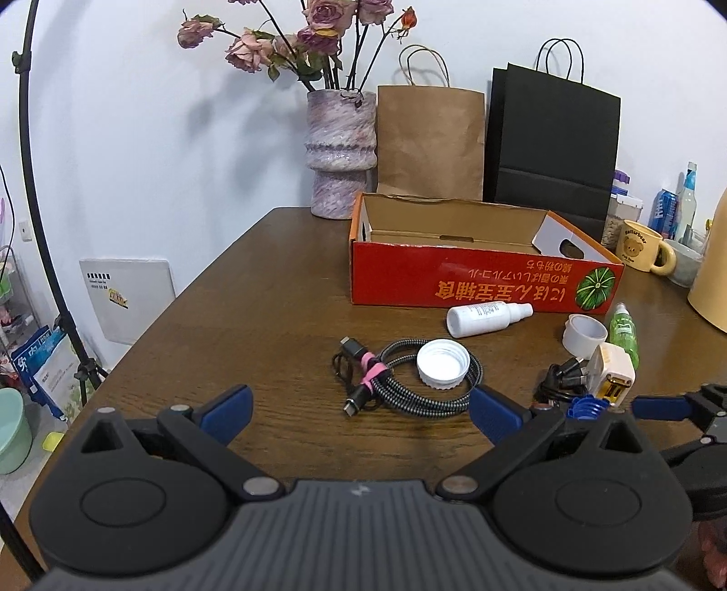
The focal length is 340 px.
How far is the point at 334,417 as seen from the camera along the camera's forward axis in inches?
8.86

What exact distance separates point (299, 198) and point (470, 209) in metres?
0.378

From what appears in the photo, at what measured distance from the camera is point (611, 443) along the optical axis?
0.238ft

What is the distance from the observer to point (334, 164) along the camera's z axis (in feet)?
1.782

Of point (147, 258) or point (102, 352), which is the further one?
point (102, 352)

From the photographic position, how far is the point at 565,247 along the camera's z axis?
1.445 feet

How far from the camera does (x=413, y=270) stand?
327 mm

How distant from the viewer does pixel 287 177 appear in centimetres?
68.9

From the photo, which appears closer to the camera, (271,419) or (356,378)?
(271,419)

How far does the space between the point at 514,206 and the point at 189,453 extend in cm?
62.3

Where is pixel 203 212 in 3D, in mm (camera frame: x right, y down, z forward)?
(-385, -222, 745)

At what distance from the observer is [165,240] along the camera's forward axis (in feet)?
2.599

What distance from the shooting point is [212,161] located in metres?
0.679

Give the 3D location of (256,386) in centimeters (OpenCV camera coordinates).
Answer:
(-8.1, 6.3, 24.8)

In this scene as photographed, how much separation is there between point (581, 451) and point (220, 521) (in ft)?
0.260

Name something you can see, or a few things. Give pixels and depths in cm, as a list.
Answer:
- blue cap (586, 406): 19.2 cm
- white cap (443, 364): 25.0 cm
- black paper bag (555, 146): 49.5 cm
- green bottle (624, 330): 26.7 cm
- brown paper bag (430, 141): 56.6 cm
- white spray bottle (489, 317): 29.8 cm

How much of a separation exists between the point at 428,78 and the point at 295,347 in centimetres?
58.2

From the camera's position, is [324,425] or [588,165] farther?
[588,165]
